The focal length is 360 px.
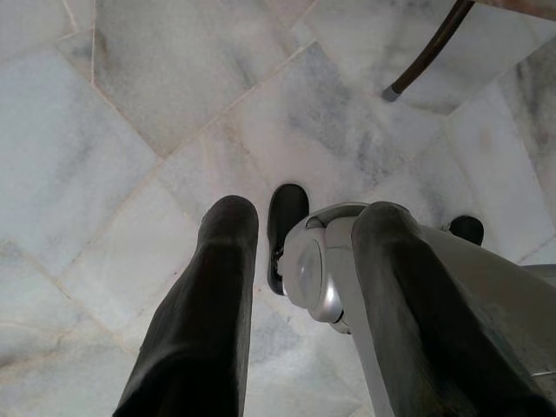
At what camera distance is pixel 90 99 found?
58.5 centimetres

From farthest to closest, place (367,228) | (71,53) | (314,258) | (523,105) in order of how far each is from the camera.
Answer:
(523,105)
(71,53)
(314,258)
(367,228)

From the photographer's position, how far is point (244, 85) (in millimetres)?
598

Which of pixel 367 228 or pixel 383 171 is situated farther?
pixel 383 171

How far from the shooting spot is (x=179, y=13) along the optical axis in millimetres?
578

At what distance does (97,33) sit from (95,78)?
0.073 meters

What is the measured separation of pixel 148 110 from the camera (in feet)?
1.945

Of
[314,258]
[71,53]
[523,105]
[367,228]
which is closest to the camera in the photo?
[367,228]

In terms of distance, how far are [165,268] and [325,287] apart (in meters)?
0.408

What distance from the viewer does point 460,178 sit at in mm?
640

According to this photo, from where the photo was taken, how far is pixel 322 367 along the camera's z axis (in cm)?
65.9

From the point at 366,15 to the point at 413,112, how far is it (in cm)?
18.6

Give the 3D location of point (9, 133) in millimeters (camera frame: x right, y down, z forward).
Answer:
(-455, -128, 583)

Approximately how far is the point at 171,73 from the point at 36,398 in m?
0.636

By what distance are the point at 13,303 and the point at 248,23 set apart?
2.088 ft

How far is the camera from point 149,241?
2.027ft

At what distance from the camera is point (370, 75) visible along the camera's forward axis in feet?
1.994

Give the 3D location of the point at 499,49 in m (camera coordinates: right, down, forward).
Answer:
(0.389, -0.285, 0.619)

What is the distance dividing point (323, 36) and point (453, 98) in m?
0.255

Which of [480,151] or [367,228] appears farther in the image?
[480,151]

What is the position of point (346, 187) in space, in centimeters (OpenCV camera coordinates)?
(11.7, -4.0, 62.9)

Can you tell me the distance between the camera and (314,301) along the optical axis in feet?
1.050

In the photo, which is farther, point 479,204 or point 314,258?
point 479,204
